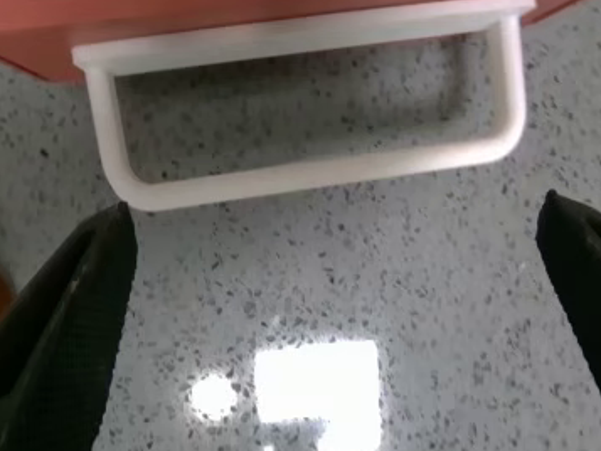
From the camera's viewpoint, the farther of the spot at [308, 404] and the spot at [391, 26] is the spot at [308, 404].
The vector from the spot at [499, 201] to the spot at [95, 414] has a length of 199 mm.
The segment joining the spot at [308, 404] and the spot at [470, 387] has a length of 75 mm.
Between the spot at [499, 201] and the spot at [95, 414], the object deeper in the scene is the spot at [499, 201].
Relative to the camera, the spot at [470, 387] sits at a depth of 247 mm.
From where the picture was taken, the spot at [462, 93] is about 236 mm away.
